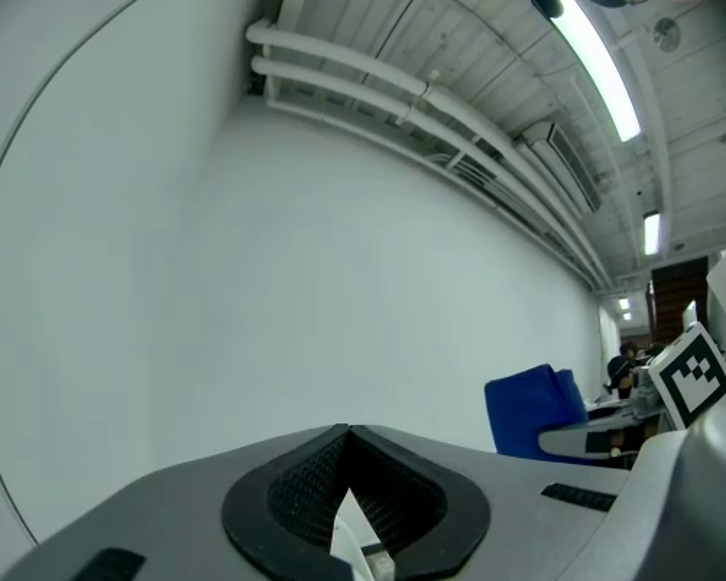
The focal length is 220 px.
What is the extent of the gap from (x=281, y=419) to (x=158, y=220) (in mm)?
934

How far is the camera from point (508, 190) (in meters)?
1.81

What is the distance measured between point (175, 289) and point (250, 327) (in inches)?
14.32

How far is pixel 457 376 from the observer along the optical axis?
1.27 metres

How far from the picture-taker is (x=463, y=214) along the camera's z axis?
5.580 ft

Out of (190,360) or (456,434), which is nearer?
(190,360)

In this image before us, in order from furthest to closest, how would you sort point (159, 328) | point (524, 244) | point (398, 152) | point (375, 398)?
1. point (524, 244)
2. point (398, 152)
3. point (375, 398)
4. point (159, 328)

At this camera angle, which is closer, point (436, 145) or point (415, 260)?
point (415, 260)

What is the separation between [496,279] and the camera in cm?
168.9

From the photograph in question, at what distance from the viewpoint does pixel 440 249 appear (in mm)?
1459

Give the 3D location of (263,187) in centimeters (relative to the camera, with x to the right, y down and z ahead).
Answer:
(-49.5, -54.4, 102.2)

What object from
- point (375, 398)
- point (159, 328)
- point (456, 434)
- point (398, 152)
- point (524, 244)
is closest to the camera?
point (159, 328)

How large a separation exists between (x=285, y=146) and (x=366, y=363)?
4.271 feet

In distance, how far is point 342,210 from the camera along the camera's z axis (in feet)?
3.90

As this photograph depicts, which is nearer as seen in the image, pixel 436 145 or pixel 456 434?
pixel 456 434

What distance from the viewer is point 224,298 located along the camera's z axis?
81.5 cm

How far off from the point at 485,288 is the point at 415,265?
683mm

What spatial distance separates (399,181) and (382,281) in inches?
30.51

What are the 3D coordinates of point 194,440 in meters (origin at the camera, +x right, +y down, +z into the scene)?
(-0.670, 0.584, 0.599)

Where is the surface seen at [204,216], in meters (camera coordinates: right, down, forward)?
(-0.718, -0.367, 0.853)

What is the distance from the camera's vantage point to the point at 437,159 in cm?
161.2

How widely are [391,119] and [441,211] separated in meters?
0.88

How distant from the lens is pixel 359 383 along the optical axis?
0.98 m
